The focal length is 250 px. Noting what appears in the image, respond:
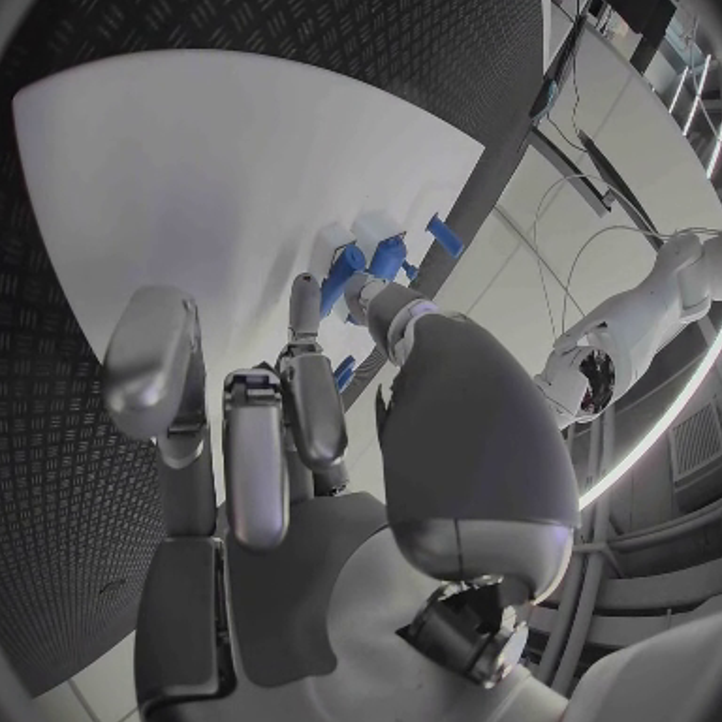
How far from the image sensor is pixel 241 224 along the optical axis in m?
0.082

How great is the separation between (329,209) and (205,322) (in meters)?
0.075

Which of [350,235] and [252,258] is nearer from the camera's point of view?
[252,258]

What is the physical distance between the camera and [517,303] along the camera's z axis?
1.541 meters

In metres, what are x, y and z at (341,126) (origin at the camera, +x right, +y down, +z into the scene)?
(-0.008, -0.080, 0.089)

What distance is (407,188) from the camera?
0.569ft

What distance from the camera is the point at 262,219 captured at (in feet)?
0.292

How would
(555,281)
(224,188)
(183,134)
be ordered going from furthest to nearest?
(555,281) → (224,188) → (183,134)

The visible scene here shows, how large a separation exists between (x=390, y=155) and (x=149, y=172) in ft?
0.415

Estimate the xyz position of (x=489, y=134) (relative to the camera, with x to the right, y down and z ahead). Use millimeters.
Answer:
(179, -246, 264)

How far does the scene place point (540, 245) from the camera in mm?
1284

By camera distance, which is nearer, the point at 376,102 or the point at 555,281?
the point at 376,102

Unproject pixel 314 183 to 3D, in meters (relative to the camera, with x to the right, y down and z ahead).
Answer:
(-0.020, -0.063, 0.100)

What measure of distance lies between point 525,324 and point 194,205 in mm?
1926

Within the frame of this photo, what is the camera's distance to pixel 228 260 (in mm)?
88

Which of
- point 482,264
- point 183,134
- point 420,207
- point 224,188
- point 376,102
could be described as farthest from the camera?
point 482,264

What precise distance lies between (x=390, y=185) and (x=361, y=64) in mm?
79

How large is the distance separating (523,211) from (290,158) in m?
1.744

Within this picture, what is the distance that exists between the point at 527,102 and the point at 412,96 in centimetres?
44.8

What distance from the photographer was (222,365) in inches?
4.93

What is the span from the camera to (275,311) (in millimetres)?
138

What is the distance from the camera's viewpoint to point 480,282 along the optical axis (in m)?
1.663
